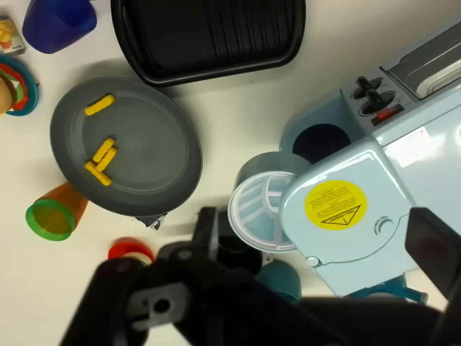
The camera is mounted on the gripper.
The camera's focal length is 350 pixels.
Query: On which side should I place a label so it sits over the grey plate @ <154, 167>, left or right?
Result: left
Query: Hit the grey plate @ <154, 167> from its left side, as seen in the image: would it move toward the picture's middle?
Result: yes
